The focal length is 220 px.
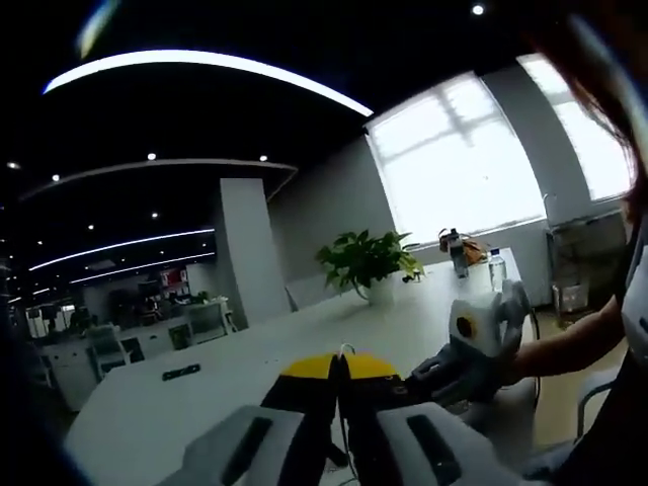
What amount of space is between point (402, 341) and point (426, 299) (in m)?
0.355

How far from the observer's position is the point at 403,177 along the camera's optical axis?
2301 mm

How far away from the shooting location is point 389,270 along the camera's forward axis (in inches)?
33.75

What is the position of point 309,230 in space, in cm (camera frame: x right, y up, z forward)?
(-39.8, 41.9, 345.1)

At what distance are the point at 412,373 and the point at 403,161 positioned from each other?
8.264 ft

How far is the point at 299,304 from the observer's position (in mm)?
1458

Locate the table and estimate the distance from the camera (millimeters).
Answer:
[223,390], 383 millimeters

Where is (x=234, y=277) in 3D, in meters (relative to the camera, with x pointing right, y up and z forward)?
(-1.361, -0.299, 2.697)

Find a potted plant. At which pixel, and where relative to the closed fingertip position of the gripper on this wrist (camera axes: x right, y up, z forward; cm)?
(367, 262), offset (13.9, 2.3, 74.8)

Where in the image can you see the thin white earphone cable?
(345, 350)

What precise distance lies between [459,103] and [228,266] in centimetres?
360.6

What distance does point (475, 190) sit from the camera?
174.9 cm

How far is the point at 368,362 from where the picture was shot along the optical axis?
0.095 metres

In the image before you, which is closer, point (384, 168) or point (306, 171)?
point (384, 168)

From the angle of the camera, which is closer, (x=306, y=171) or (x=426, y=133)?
(x=426, y=133)

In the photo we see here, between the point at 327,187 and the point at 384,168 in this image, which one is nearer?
the point at 384,168

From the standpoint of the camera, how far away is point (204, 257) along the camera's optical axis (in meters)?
4.693

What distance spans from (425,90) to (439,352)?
274.0 cm

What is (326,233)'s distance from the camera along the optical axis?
3.199 m

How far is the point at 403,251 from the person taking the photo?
3.133 feet
